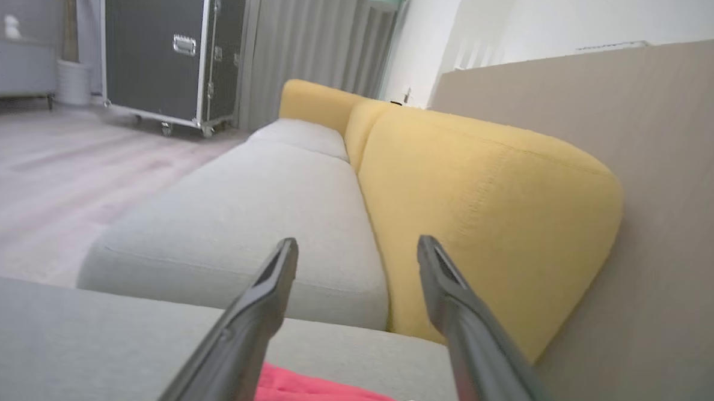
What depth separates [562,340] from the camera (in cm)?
55.2

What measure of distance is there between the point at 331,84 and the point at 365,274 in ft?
10.44

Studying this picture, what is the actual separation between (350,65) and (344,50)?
0.525 ft

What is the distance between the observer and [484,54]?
1621 millimetres

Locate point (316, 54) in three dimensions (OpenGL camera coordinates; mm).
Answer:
(-439, 1569, -3295)

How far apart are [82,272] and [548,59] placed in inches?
45.39

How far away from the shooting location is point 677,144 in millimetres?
464

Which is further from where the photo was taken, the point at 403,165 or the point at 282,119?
the point at 282,119

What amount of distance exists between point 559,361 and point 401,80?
90.02 inches

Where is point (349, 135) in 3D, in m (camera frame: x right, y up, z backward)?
(-0.055, 0.467, -2.170)

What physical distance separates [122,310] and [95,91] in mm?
3811

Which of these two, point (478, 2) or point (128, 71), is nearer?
point (478, 2)

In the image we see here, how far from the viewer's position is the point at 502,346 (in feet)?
0.21

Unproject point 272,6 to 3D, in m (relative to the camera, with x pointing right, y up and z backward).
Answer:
(-0.861, 1.972, -3.110)

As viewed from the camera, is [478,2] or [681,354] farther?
[478,2]

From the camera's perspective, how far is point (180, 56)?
216.2 cm

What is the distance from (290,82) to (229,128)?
3.297 feet

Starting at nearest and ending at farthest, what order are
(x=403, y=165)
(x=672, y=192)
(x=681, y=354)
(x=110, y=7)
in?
1. (x=681, y=354)
2. (x=672, y=192)
3. (x=403, y=165)
4. (x=110, y=7)

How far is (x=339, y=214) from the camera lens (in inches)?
31.56

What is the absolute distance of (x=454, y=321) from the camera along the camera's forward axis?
0.07 m

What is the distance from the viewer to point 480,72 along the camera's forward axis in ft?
3.95

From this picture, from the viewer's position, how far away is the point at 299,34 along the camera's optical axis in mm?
3214

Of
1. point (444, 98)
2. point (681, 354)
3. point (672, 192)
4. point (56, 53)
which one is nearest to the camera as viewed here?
point (681, 354)
